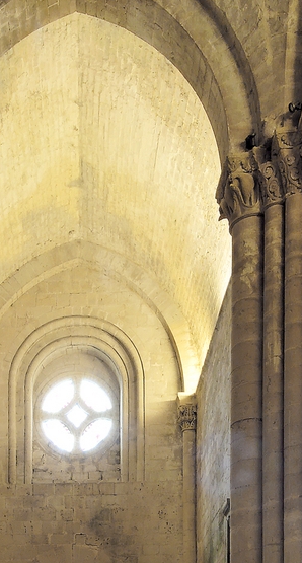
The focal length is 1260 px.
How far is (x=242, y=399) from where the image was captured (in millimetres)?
14170

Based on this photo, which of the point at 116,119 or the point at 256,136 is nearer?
the point at 256,136

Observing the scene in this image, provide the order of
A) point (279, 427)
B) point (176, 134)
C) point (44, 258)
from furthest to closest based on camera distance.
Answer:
1. point (44, 258)
2. point (176, 134)
3. point (279, 427)

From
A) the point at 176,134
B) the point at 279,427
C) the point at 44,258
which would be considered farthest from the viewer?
the point at 44,258

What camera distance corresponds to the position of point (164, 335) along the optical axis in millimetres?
26625

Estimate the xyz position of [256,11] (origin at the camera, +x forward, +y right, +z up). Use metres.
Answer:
(15.19, 1.26, 3.20)

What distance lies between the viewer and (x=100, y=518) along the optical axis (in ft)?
83.0

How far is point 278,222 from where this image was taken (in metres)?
14.3

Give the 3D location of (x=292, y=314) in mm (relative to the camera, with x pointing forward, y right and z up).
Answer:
(13781, 1550, -367)

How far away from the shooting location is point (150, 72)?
2033 cm

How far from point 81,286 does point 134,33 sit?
9969mm

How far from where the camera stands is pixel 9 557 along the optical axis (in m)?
24.9

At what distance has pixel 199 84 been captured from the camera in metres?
16.4

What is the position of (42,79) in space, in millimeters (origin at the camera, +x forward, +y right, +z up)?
(21126, -1805, 3333)

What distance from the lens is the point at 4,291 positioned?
26224 millimetres

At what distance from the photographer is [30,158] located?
22.9 meters

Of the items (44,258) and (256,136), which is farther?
(44,258)

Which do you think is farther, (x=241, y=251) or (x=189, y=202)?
(x=189, y=202)

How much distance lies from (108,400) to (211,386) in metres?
4.70

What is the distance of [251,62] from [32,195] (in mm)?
9722

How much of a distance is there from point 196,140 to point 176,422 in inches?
297

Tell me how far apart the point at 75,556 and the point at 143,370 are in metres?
4.14

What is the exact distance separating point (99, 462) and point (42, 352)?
266 centimetres
